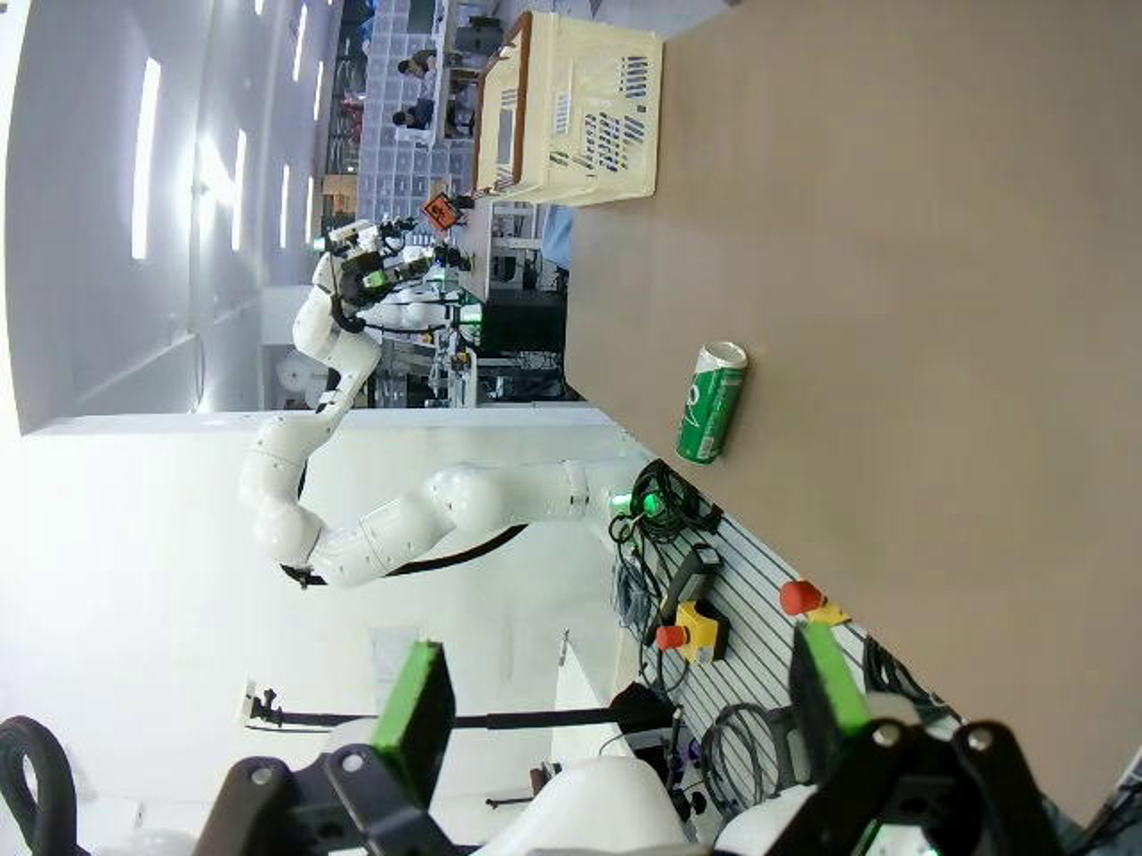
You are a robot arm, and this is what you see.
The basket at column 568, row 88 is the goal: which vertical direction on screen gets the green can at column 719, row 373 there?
up

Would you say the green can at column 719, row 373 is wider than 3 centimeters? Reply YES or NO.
YES

